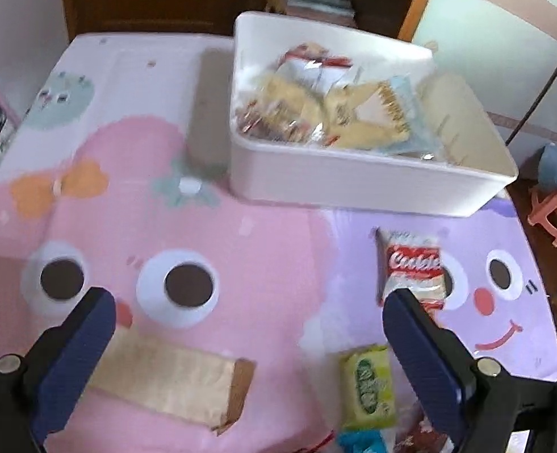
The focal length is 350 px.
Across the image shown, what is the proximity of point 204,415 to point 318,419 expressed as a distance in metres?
0.09

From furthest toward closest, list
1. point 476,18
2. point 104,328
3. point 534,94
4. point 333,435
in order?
point 534,94, point 476,18, point 333,435, point 104,328

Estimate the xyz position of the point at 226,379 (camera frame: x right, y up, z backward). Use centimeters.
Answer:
(-3.7, -11.6, -24.5)

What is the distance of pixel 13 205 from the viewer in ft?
0.90

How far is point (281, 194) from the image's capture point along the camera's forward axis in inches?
12.72

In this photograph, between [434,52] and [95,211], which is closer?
[95,211]

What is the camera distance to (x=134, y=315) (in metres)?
0.26

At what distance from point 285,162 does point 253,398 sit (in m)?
0.19

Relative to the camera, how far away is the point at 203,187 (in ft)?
1.10

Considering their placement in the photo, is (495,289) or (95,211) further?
(495,289)

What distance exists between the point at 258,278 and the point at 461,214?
0.833ft

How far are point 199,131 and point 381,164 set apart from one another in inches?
8.01

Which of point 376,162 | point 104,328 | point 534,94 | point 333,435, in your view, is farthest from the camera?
point 534,94

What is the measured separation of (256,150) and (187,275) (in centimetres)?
11.8

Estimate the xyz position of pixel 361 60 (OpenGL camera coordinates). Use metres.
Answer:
(0.123, 0.232, -0.448)

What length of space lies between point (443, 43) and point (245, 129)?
93.4cm

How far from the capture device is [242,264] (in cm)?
30.1

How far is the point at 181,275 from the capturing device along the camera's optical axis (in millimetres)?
283

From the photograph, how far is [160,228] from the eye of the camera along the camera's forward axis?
30.2cm

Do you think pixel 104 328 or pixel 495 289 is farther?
pixel 495 289

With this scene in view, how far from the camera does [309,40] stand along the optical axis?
417mm

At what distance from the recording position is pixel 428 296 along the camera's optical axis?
0.31m

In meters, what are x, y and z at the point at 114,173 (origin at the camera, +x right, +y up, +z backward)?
(-0.165, 0.051, -0.321)
